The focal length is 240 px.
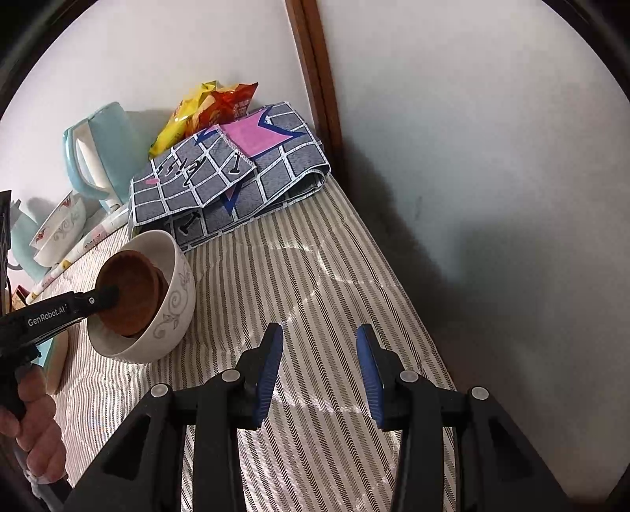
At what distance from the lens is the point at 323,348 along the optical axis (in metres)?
0.17

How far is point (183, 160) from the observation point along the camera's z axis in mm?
268

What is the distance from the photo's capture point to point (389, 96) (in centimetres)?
25.9

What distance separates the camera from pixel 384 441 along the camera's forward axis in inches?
4.80

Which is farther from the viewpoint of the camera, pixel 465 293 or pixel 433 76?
pixel 465 293

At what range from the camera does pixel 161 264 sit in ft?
0.63

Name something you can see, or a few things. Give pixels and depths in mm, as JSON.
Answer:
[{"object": "white bowl", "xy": [173, 311], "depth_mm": 146}, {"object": "wall", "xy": [492, 177], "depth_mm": 166}, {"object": "held brown bowl", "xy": [130, 292], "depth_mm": 155}]

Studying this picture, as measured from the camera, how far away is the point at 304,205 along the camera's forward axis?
0.829ft

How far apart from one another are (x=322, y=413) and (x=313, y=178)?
8.67 inches

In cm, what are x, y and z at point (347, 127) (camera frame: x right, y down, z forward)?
(5.8, -29.6, 44.6)

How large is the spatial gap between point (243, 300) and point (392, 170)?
30.3 centimetres

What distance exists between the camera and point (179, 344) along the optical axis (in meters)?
0.18

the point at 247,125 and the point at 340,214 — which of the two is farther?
the point at 247,125

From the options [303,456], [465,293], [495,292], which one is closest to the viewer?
[303,456]

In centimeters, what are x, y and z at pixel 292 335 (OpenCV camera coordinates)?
(-2.0, 4.9, 17.5)

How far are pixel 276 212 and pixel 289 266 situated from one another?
75mm

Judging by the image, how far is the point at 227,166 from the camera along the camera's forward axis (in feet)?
0.85

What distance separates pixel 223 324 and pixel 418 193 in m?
0.29
